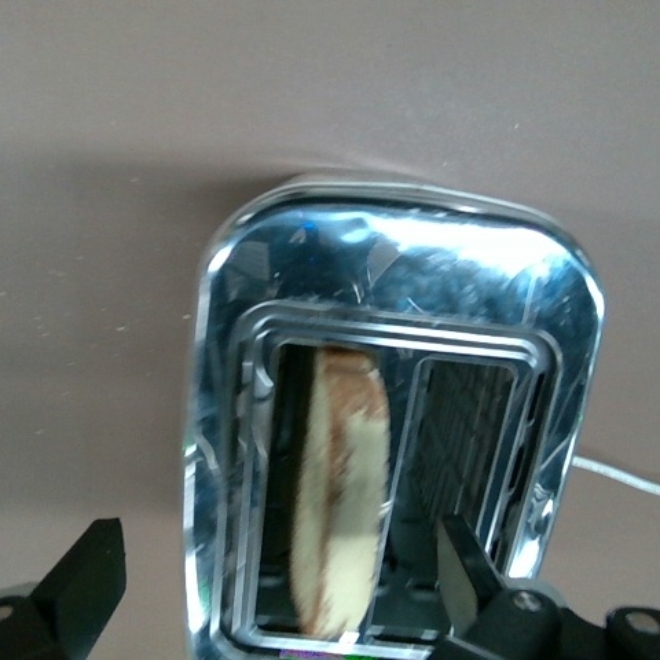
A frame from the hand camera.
Please say if the toast is on the left or right of the tool.
[A] right
[B] left
[A] right
How far forward, along the gripper's axis, is the toast from the tips of the jaws? In mm, please. No need to be exact.
14 millimeters.
Teleop check: in the wrist view, should I jog up or down to line up with the toast, and how far? In mm, please. No need to be exact.
4 millimeters up.
